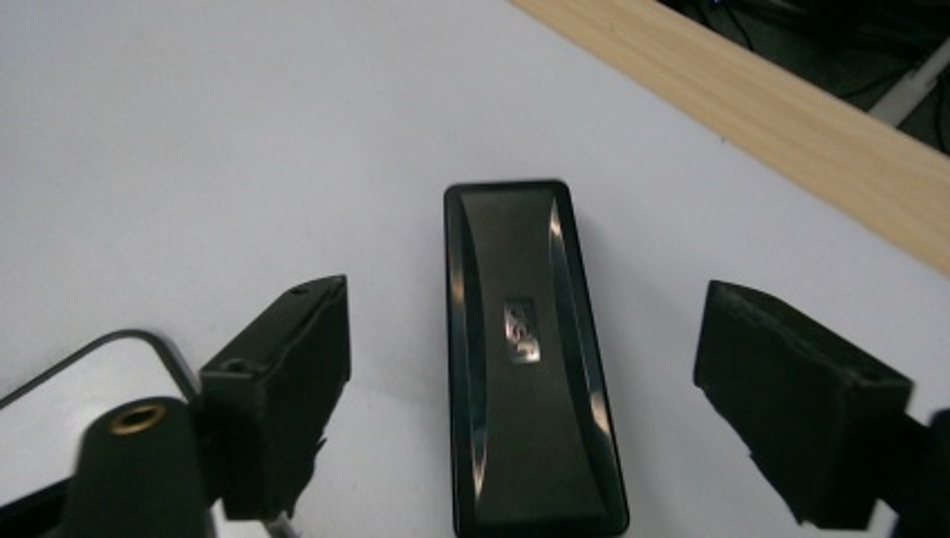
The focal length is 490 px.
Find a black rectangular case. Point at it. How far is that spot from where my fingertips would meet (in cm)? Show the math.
Where the fingertips would meet: at (512, 297), depth ~ 11.2 cm
Black rectangular case: at (536, 462), depth ~ 13.9 cm
Forward = object depth - fingertip depth = 13.9 - 11.2 = 2.7 cm
Right of the fingertips ~ 0.9 cm
Down from the fingertips ~ 4.9 cm
Straight-line distance = sqrt(forward**2 + right**2 + down**2) = sqrt(2.7**2 + 0.9**2 + 4.9**2) = 5.7 cm
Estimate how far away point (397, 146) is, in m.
0.236
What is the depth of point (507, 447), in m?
0.142
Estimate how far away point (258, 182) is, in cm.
22.7
